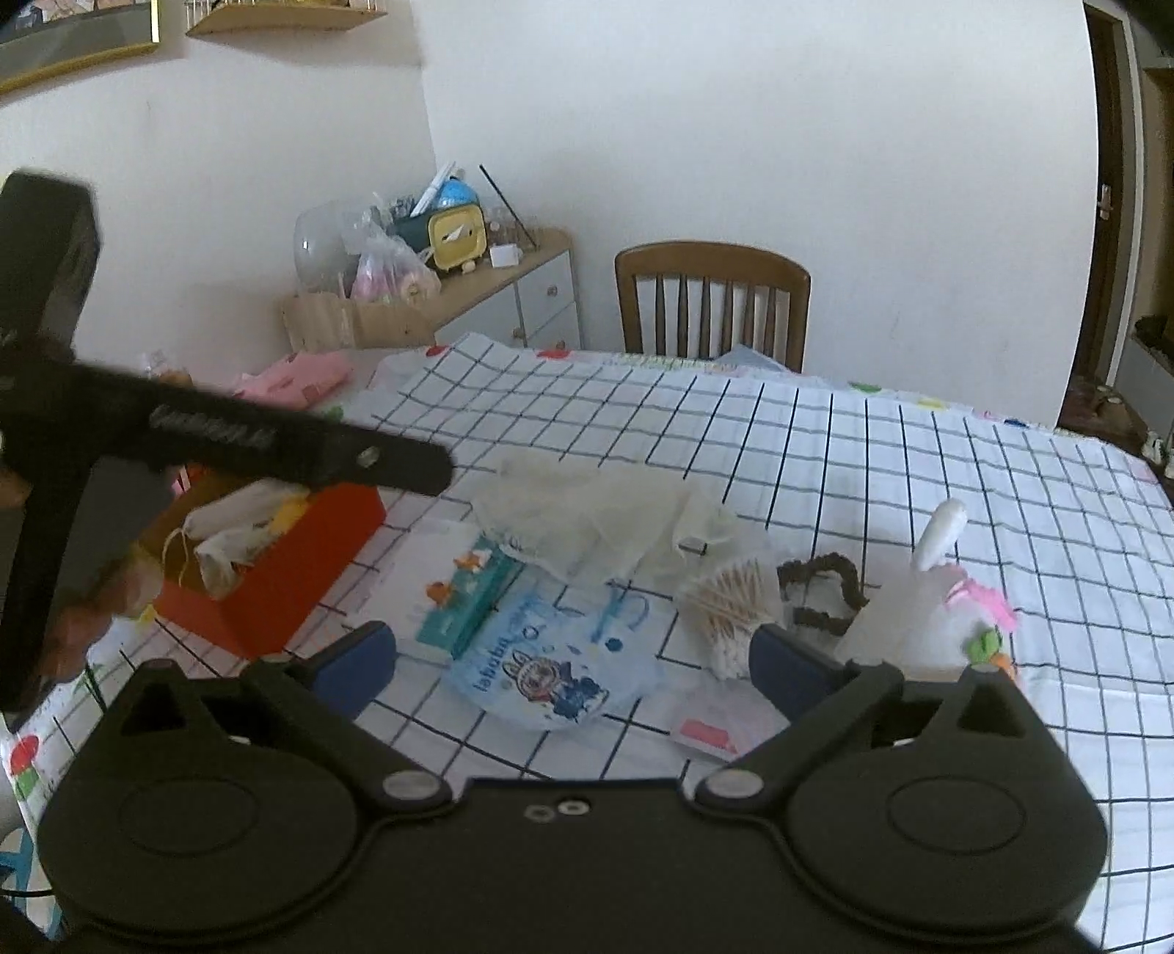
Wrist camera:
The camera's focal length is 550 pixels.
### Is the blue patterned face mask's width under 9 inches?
yes

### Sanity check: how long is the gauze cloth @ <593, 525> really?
roughly 8.6 inches

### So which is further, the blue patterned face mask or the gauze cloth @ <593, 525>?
the gauze cloth

